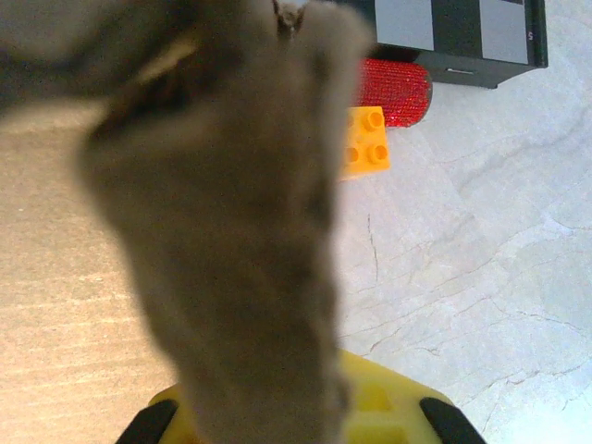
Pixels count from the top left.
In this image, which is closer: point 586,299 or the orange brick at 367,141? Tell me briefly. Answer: Should be the orange brick at 367,141.
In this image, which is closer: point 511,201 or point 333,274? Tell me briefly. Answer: Should be point 333,274.
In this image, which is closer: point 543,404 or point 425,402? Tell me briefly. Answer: Should be point 425,402.
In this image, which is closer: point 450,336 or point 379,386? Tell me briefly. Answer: Should be point 379,386.
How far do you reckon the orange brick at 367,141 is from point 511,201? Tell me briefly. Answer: 18.4 cm or so.
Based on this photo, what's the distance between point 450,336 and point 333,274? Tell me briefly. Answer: About 10.9 cm apart.
